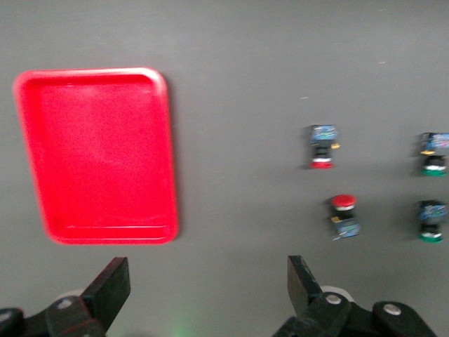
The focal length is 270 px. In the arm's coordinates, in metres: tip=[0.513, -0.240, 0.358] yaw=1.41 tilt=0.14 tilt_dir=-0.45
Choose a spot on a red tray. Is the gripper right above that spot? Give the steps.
Red tray: pixel (95, 124)
Where the gripper would land: (228, 161)
Error right in the picture ≈ -0.249 m
Error up in the picture ≈ 0.076 m
Picture right, in the arm's axes = (cos(yaw), sin(yaw)) = (cos(1.41), sin(1.41)) = (0.160, 0.987)
Picture up, in the arm's axes = (-sin(yaw), cos(yaw)) = (-0.987, 0.160)
Move = error right · picture right + error up · picture up = -0.249 · (0.160, 0.987) + 0.076 · (-0.987, 0.160) = (-0.115, -0.234) m
Target = tip + move = (0.513, -0.240) + (-0.115, -0.234) = (0.398, -0.474) m
Distance to move = √((-0.115)² + (-0.234)²) = 0.261 m
Lined up (within 0.02 m)? 0.261 ≥ 0.02, so no
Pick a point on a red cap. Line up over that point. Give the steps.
Red cap: pixel (344, 200)
Where the gripper would land: (228, 161)
Error right in the picture ≈ 0.219 m
Error up in the picture ≈ -0.074 m
Picture right, in the arm's axes = (cos(yaw), sin(yaw)) = (cos(1.41), sin(1.41)) = (0.160, 0.987)
Picture up, in the arm's axes = (-sin(yaw), cos(yaw)) = (-0.987, 0.160)
Move = error right · picture right + error up · picture up = 0.219 · (0.160, 0.987) + (-0.074) · (-0.987, 0.160) = (0.108, 0.204) m
Target = tip + move = (0.513, -0.240) + (0.108, 0.204) = (0.621, -0.036) m
Distance to move = √(0.108² + 0.204²) = 0.231 m
Lined up already (within 0.02 m)? 0.231 ≥ 0.02, so no
